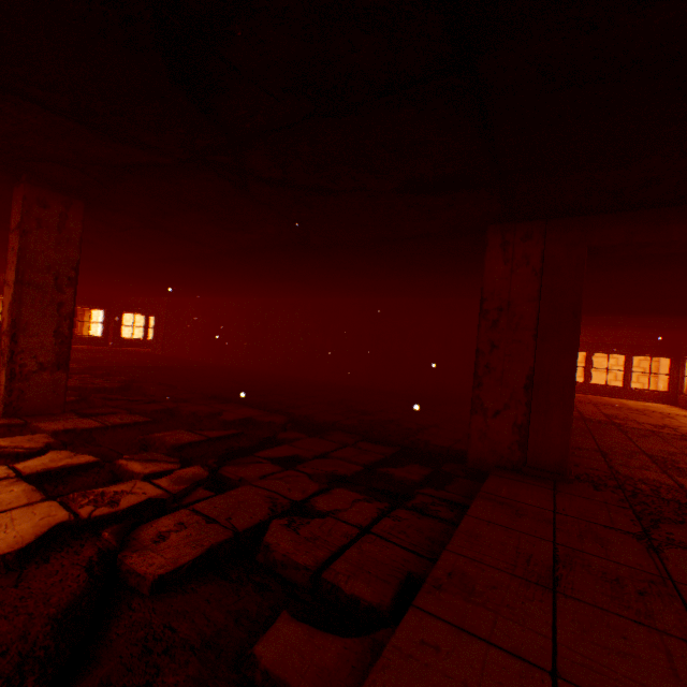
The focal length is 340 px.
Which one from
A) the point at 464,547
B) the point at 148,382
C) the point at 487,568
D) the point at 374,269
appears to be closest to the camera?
the point at 487,568

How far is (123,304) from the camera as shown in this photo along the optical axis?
60.3ft

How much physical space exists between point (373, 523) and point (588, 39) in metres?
2.96

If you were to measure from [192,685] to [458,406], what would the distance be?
7465 millimetres

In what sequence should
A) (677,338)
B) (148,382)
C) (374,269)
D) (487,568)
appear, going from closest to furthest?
(487,568)
(374,269)
(148,382)
(677,338)

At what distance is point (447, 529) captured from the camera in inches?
95.0

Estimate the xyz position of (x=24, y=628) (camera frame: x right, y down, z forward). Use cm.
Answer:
(-127, 114, 137)

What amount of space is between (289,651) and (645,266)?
243 inches

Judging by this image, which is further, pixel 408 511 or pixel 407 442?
pixel 407 442

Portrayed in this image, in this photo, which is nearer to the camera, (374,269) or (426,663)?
(426,663)

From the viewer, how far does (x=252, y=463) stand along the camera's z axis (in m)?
3.37

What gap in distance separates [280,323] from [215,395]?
19.2ft

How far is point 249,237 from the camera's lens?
5.53 meters

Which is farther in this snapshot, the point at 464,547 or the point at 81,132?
the point at 81,132

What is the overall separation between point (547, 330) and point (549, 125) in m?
2.02

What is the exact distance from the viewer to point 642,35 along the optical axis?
156 cm

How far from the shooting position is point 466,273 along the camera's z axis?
6184 mm

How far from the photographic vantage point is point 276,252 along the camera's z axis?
5.99 m

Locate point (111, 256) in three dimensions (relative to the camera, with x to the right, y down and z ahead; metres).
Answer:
(-5.25, -1.98, 7.77)

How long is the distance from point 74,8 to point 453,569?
3192 mm

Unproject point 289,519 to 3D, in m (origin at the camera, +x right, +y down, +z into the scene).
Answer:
(-0.37, 1.19, 2.33)

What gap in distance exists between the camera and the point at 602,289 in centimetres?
646

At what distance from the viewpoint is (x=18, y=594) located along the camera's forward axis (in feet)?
5.07
